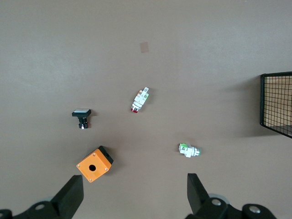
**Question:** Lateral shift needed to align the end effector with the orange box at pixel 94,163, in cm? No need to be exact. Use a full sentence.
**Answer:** To line the gripper up with the orange box at pixel 94,163, it needs to move 15 cm left.

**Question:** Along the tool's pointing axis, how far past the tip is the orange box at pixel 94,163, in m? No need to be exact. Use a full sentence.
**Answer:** Measured along the approach axis, the fingertips are short of the orange box at pixel 94,163 by 0.36 m.

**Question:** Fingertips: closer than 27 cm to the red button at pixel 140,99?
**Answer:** nope

